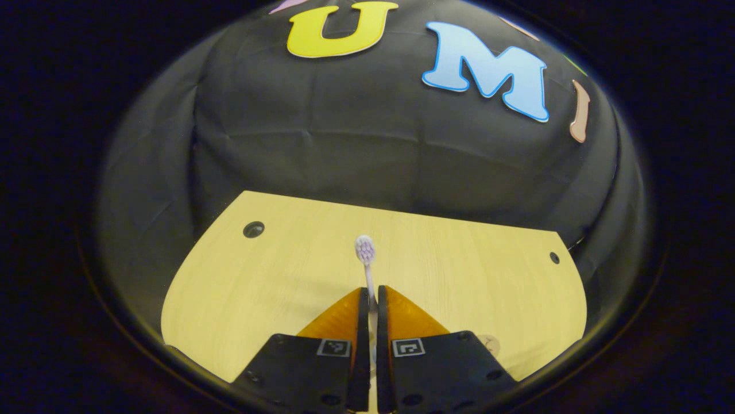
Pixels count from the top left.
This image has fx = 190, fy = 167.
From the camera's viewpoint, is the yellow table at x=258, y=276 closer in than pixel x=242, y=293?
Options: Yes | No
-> No
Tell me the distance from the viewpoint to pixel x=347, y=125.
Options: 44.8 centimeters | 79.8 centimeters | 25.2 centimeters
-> 44.8 centimeters
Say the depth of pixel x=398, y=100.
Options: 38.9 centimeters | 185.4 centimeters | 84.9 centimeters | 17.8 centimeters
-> 38.9 centimeters
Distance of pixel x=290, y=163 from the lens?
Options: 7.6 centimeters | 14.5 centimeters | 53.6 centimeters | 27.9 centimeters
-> 53.6 centimeters
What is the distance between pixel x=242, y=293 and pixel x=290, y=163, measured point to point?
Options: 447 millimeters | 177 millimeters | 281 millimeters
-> 447 millimeters
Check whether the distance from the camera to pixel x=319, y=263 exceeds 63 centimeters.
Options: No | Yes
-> No
